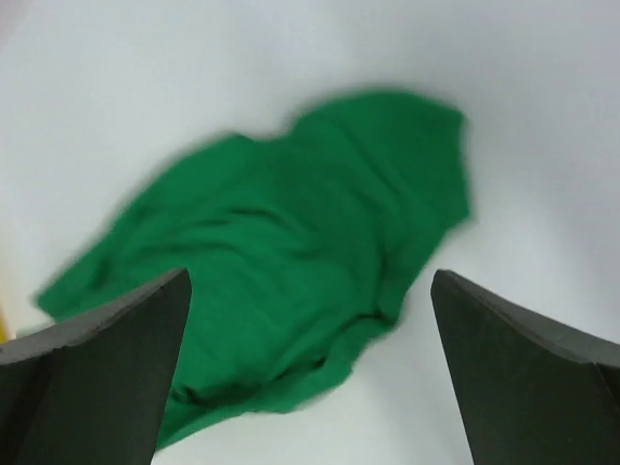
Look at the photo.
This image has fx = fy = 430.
How much distance separates the camera from the spot at pixel (x=27, y=160)? Roughly is fine.
0.57 meters
Determine the additional camera distance of the spot at pixel (x=126, y=128) over the spot at pixel (x=51, y=363). Roughly is fine.
0.40 meters
Report the point-to-point distance between the spot at pixel (x=126, y=128) and the spot at pixel (x=27, y=160). Roughly is fine.
0.20 meters
Determine whether the spot at pixel (x=318, y=167) is located at a distance greater than 0.2 meters from the camera. Answer yes or no.
yes
distance camera the spot at pixel (x=74, y=12)
Roughly is fine.
0.47 meters
